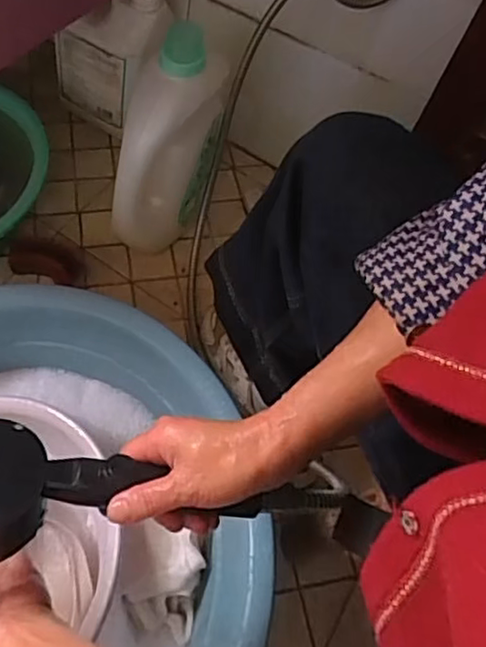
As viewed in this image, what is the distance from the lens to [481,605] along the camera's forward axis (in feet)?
0.754

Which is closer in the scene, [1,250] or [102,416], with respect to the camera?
[102,416]

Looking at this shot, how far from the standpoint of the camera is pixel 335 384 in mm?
407

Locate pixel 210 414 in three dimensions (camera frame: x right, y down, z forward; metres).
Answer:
(-0.039, 0.089, 0.674)

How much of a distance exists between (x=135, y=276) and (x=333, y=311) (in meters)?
0.488

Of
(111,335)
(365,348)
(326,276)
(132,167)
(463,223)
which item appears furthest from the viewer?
(132,167)

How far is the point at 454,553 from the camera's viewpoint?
25.2 cm

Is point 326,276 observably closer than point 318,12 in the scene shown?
Yes

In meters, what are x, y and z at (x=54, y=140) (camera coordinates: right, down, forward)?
(-0.349, -0.338, 1.024)

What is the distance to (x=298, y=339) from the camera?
0.568m

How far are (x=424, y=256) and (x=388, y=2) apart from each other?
0.489 meters

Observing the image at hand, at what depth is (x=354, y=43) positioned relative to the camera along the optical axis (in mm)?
781

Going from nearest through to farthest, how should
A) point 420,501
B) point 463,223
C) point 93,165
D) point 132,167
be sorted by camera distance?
point 420,501, point 463,223, point 132,167, point 93,165

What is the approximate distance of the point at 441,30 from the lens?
0.762 metres

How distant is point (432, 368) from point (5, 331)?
20.61 inches

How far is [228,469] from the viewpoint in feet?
1.339

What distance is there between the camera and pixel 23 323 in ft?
2.245

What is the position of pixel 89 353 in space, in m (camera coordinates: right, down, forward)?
(-0.188, 0.031, 0.725)

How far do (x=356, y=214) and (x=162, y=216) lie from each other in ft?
1.435

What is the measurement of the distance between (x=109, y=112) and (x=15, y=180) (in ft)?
0.767

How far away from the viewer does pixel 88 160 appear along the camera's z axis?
1.015 meters

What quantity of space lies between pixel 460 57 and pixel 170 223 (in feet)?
1.488

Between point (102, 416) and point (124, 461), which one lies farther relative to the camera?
point (102, 416)
